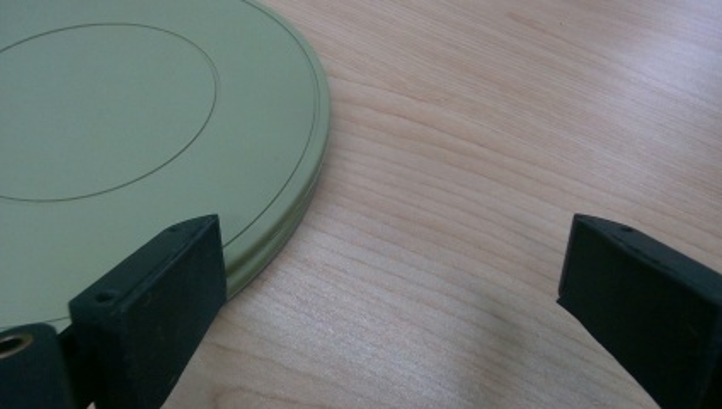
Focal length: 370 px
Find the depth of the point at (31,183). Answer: 0.090 m
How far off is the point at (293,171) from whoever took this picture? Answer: 0.099 m
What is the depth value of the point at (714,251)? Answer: 0.134 m
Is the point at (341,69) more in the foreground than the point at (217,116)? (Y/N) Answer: N
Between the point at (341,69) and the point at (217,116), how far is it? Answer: 0.077 m
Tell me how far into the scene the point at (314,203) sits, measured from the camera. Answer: 0.128 m
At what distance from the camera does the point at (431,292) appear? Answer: 0.115 m
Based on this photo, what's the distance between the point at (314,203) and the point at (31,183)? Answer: 0.075 m
